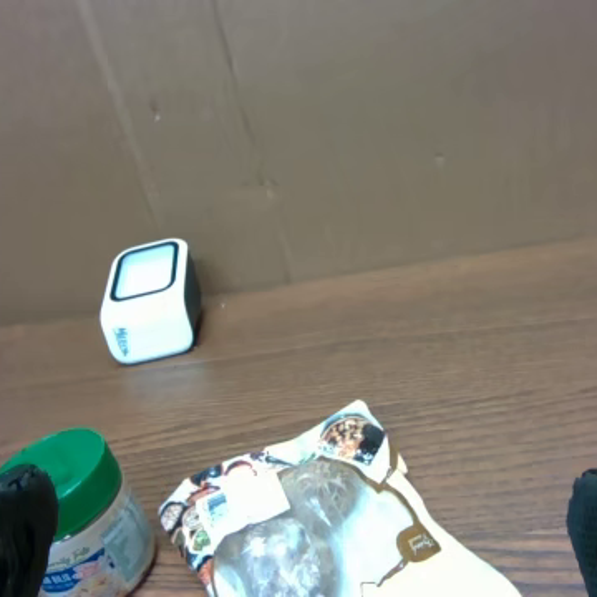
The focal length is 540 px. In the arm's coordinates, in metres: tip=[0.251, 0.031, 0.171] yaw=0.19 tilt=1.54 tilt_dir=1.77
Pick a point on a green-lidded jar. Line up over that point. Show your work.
Green-lidded jar: pixel (100, 556)
Spot straight below the gripper: below the image
Gap right in the image ~ -0.152 m
Gap up in the image ~ 0.123 m
Image right, in the arm's axes = (cos(yaw), sin(yaw)) = (cos(0.19), sin(0.19)) = (0.982, 0.189)
Image up, in the arm's axes = (-sin(yaw), cos(yaw)) = (-0.189, 0.982)
Move = gap right * image right + gap up * image up = -0.152 * (0.982, 0.189) + 0.123 * (-0.189, 0.982) = (-0.173, 0.092) m
Target = tip + move = (0.251, 0.031) + (-0.173, 0.092) = (0.078, 0.123) m
Length of the move = sqrt((-0.173)**2 + 0.092**2) = 0.196 m
Lined up before the move (within 0.02 m)? 0.196 >= 0.02, so no
